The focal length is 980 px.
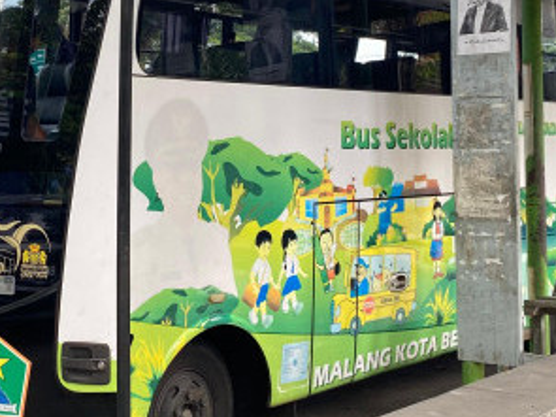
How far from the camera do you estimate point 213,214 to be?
5.08 meters

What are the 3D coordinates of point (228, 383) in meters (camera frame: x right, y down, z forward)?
(-0.27, 0.95, 5.41)

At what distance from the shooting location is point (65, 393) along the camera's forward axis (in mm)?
3892

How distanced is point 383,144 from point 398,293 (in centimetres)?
100

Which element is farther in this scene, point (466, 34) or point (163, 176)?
point (466, 34)

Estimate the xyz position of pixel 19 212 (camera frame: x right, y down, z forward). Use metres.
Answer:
(-1.06, 0.02, 3.97)

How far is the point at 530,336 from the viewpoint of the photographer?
7.17 meters

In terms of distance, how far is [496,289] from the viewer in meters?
6.00

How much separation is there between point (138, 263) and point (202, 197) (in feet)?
1.83

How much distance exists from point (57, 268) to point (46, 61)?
34.7 inches

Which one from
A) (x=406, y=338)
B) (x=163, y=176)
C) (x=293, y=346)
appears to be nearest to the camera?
(x=163, y=176)

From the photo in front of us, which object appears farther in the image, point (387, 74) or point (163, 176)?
point (387, 74)

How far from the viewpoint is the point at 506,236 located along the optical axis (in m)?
5.97

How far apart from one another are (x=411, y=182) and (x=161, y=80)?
2536 mm

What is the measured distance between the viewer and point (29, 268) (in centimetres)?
391

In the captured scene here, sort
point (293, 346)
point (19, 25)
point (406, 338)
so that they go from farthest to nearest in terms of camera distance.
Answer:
1. point (406, 338)
2. point (293, 346)
3. point (19, 25)

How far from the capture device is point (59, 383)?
3890mm

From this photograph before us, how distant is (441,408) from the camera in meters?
3.93

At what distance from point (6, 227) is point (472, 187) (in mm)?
3154

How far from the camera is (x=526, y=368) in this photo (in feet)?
15.1

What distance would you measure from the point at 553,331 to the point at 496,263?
139cm

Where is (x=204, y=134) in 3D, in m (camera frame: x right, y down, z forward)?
(-0.38, -0.38, 5.02)
